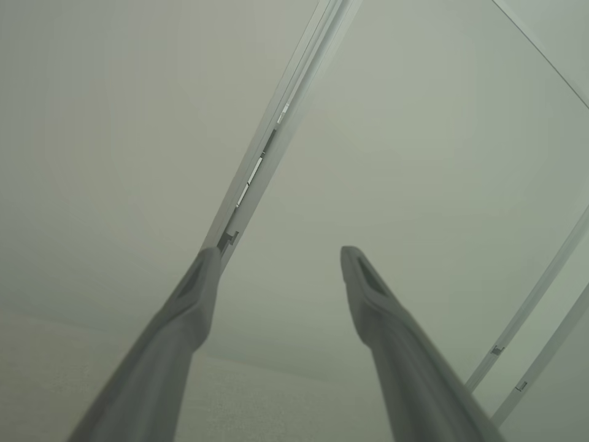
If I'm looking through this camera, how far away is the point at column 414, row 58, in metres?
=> 0.593 metres
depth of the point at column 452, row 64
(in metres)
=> 0.612 metres
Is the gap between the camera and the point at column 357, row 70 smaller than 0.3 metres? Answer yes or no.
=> no
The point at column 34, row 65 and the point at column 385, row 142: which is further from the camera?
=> the point at column 385, row 142
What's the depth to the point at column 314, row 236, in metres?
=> 0.640 metres
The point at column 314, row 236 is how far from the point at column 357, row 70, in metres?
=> 0.329 metres
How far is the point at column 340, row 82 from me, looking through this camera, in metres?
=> 0.571 metres
